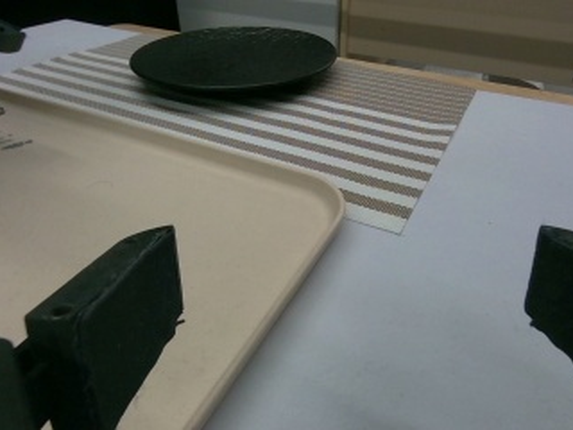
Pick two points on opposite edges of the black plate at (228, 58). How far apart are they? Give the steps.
True size ≈ 19.9 cm
Edge pixels: (131, 60), (333, 60)
Apparent size = 333 - 131 = 202 px
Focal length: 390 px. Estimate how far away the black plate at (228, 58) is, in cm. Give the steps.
Depth = focal length × true size / apparent size = 390 × 19.9 / 202 = 38.4 cm
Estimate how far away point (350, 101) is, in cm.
36.3
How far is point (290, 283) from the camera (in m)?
0.173
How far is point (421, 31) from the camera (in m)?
1.337
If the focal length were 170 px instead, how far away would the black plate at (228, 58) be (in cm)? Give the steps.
Depth = focal length × true size / apparent size = 170 × 19.9 / 202 = 16.7 cm
